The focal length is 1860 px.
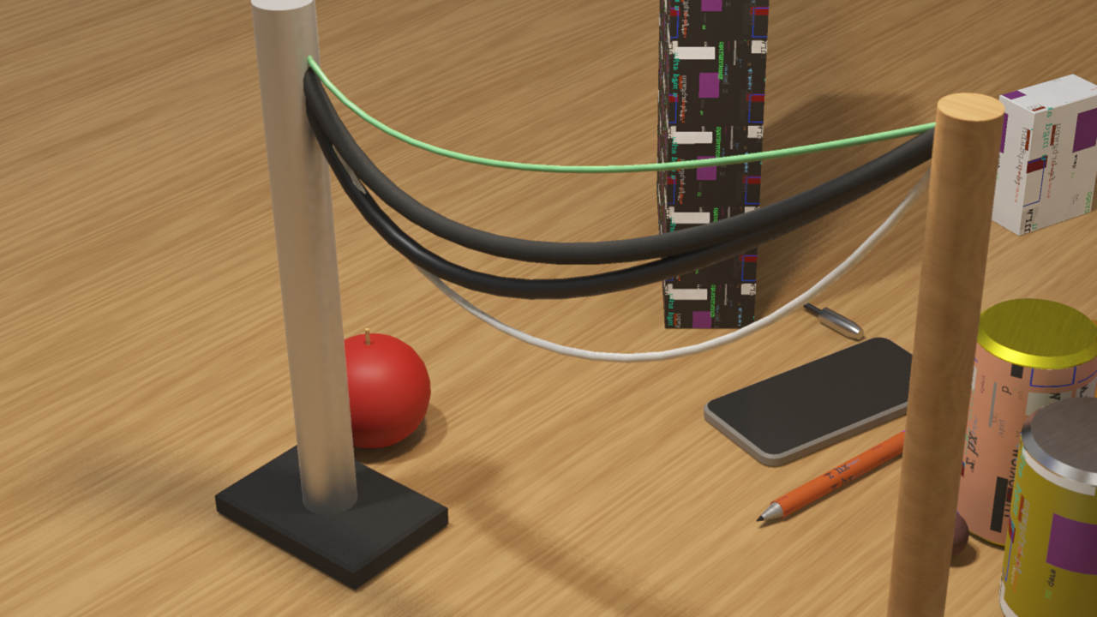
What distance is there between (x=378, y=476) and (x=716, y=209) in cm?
27.7

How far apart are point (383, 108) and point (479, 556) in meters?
0.58

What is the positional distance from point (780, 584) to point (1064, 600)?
0.15 m

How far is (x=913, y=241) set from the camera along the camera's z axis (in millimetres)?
1291

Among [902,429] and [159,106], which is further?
[159,106]

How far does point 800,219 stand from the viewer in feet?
2.35

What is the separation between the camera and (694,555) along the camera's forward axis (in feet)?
3.27

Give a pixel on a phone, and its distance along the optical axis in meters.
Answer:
(816, 402), 1.106 meters

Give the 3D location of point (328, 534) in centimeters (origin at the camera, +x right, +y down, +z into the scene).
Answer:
(-11.7, 12.1, 99.3)

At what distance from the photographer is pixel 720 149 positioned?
112.9 cm

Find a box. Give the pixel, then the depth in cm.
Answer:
[1046, 154], 127.0 cm

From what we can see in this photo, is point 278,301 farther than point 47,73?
No

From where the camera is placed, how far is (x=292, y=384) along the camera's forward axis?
3.190 feet

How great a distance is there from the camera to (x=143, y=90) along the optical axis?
5.028 feet

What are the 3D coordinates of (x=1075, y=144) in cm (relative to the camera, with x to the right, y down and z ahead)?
(36.3, -11.3, 128.1)

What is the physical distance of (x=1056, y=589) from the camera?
90.4 centimetres

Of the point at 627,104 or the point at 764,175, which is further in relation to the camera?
the point at 627,104

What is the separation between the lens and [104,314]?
122.3 centimetres

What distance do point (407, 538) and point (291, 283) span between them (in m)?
0.16
